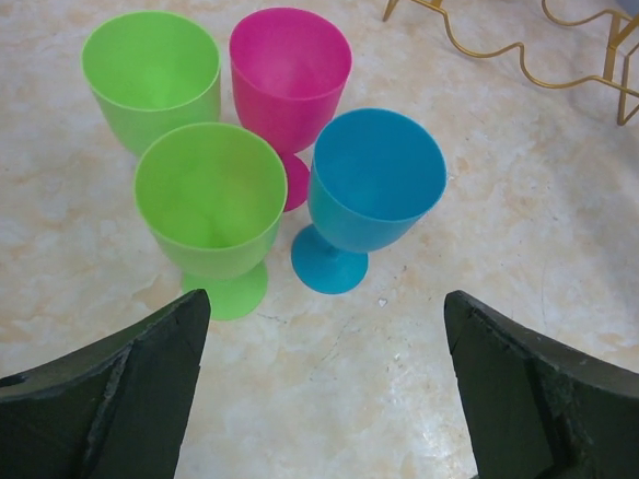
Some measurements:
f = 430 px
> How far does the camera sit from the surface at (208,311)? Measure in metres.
0.154 metres
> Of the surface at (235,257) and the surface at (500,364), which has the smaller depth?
the surface at (500,364)
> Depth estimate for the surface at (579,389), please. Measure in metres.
0.069 metres
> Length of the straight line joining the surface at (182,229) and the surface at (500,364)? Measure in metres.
0.248 metres
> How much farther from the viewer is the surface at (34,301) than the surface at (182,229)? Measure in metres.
0.049 metres
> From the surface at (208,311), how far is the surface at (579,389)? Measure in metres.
0.118 metres
